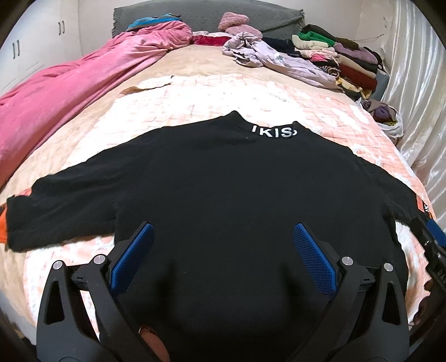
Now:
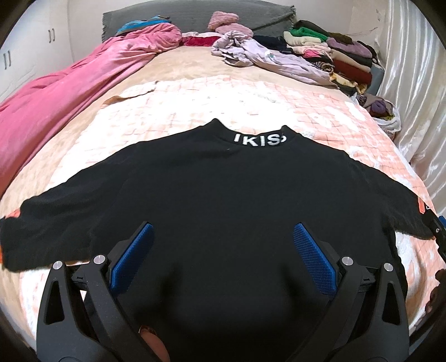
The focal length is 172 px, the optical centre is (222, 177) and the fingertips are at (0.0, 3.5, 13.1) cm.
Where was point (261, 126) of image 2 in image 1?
[274, 121]
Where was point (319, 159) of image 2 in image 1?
[326, 153]
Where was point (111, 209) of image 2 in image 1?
[138, 185]
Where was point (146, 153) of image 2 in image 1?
[171, 137]
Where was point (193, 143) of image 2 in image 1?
[215, 131]
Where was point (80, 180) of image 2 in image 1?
[101, 159]
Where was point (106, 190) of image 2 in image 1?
[132, 168]
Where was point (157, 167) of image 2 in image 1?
[183, 149]
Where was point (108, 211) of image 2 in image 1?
[134, 187]
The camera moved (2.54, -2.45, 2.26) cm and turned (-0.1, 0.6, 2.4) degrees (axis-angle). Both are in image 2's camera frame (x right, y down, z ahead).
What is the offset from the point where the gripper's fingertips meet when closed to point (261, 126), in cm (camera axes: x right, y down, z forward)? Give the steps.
In image 1: (274, 121)
Lens distortion: small
Corrected for the turn = (274, 121) rotated by (0.1, -0.6, -2.4) degrees = (270, 119)
Shift in x = 270 - 261 = 9 px, too small to triangulate
Depth ≈ 32.2 cm
Right of the camera ≈ 7.6 cm
Down from the camera ≈ -10.0 cm
From the fingertips = (right, down, depth) - fingertips = (7.6, -10.0, 32.2) - (0.0, 3.5, 13.1) = (7.6, -13.5, 19.1) cm
Between the fingers? no
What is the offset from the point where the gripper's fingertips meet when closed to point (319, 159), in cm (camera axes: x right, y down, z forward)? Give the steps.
In image 1: (326, 153)
Lens distortion: too large to triangulate
Depth ≈ 25.2 cm
Right of the camera ≈ 16.1 cm
Down from the camera ≈ -3.0 cm
From the fingertips = (right, down, depth) - fingertips = (16.1, -3.0, 25.2) - (0.0, 3.5, 13.1) = (16.1, -6.5, 12.1) cm
Between the fingers? no
